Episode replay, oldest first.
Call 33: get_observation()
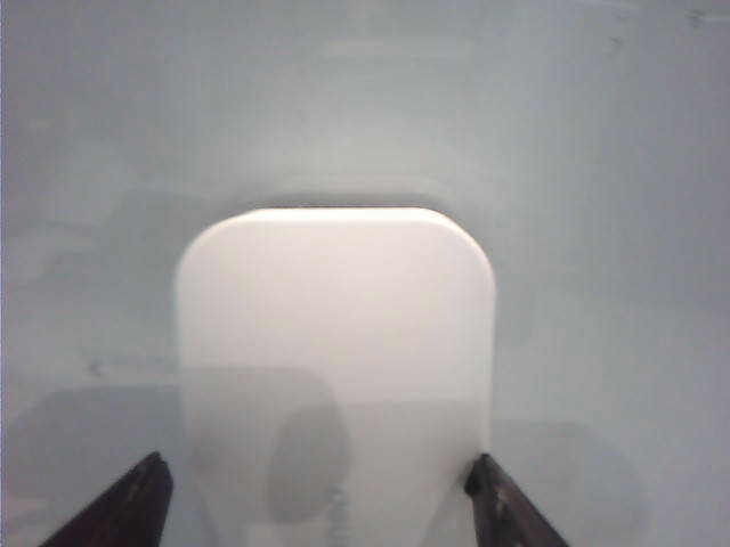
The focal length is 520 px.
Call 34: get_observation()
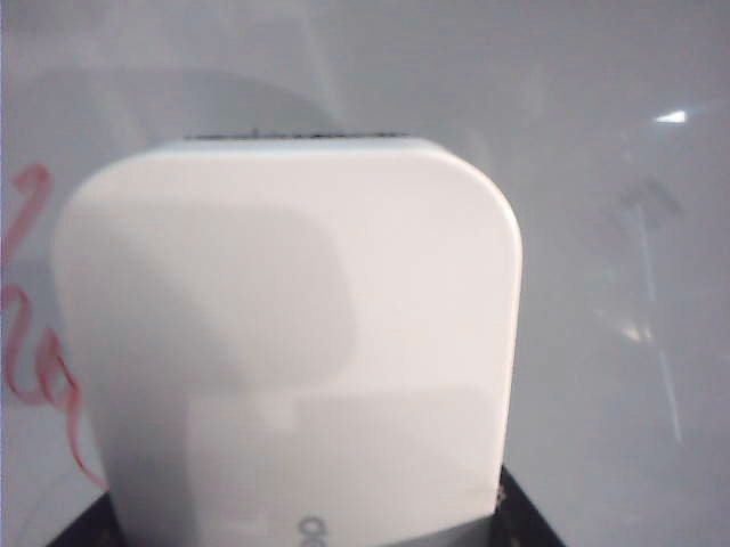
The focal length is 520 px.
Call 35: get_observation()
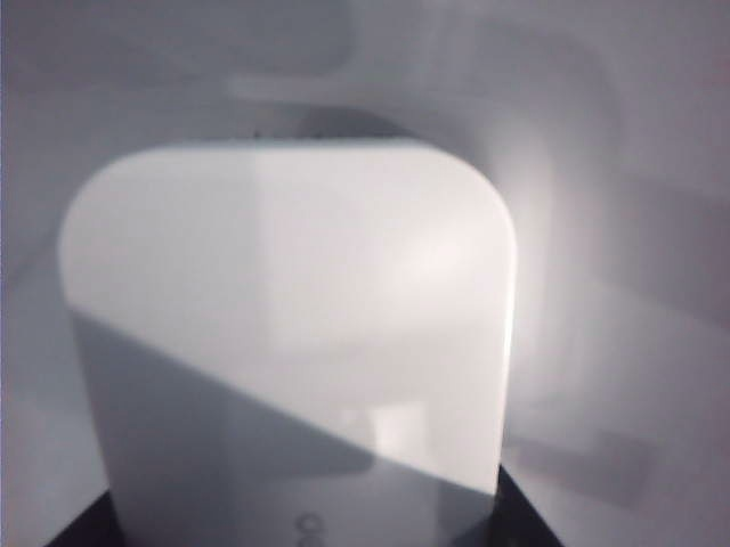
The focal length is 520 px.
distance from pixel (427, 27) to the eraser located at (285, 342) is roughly 9.3cm
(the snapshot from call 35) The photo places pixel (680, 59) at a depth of 13.4cm.
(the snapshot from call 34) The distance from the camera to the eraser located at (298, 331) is 7.8cm.
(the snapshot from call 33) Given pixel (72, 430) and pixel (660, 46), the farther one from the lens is pixel (72, 430).
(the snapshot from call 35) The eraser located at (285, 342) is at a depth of 8.1cm.
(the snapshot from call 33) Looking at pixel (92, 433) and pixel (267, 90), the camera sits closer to pixel (267, 90).
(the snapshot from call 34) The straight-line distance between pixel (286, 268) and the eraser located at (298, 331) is 1.0cm.
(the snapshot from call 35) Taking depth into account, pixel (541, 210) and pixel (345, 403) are 8.7cm apart.
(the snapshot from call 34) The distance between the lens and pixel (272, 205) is 7.3cm.
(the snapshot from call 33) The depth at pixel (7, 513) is 14.7cm.
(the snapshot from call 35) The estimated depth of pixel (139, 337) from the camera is 8.0cm.
